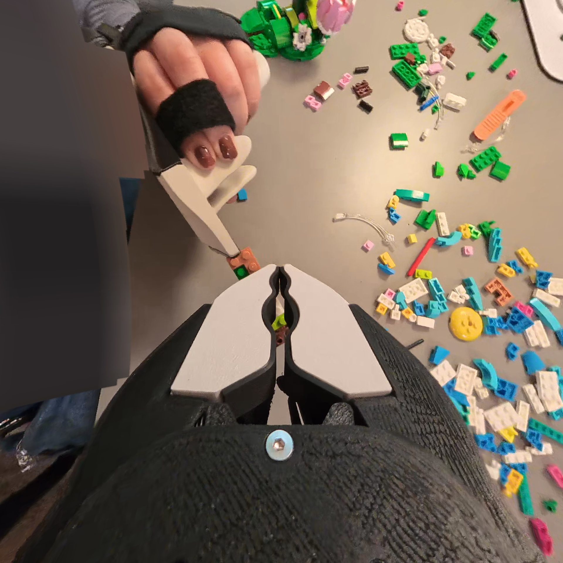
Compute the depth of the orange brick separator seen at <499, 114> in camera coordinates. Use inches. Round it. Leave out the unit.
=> 10
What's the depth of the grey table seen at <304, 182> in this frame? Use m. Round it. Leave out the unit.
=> 0.24
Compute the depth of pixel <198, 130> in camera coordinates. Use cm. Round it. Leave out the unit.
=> 12
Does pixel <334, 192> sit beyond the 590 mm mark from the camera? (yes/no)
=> No.
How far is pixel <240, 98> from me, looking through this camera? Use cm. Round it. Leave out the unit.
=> 15
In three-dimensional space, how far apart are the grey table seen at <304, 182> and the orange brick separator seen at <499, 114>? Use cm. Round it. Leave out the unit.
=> 23
